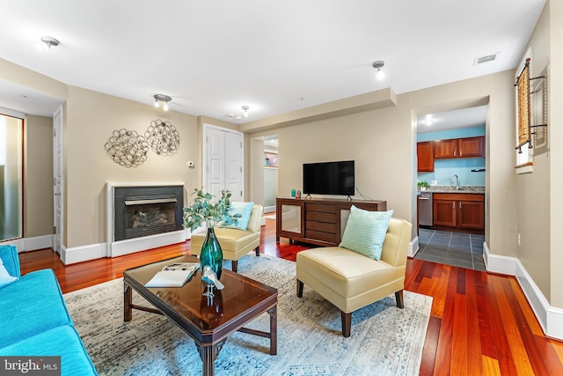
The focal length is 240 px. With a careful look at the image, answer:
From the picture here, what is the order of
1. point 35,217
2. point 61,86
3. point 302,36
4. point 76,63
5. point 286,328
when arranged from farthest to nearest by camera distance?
point 35,217 → point 61,86 → point 76,63 → point 302,36 → point 286,328

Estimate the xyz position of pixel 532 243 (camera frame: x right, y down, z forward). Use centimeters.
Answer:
(226, 50, 214)

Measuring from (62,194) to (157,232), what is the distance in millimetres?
1376

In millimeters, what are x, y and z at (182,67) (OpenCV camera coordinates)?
(-1129, -1375, 2721)

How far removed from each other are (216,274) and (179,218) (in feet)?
9.66

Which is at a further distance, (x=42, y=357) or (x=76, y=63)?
(x=76, y=63)

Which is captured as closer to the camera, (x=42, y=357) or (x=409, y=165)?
(x=42, y=357)

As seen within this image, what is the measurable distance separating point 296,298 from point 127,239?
2.90 metres

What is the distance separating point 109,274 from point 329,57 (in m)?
3.54

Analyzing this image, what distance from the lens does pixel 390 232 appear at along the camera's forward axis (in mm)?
2100

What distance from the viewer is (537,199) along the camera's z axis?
6.60ft

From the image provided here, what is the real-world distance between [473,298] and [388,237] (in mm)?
1076

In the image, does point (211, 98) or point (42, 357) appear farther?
point (211, 98)

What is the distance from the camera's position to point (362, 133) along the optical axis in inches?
153

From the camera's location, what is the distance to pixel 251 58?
2.52 m

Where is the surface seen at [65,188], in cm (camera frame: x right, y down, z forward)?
(-297, 1, 328)

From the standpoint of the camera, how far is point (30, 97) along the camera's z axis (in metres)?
3.05

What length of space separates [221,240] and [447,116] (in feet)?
15.3

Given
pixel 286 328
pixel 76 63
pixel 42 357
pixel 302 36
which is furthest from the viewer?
pixel 76 63

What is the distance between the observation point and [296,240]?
423 centimetres

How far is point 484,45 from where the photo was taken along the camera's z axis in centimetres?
229

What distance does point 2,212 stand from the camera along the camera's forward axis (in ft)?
11.8

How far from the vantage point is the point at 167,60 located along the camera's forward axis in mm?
2559
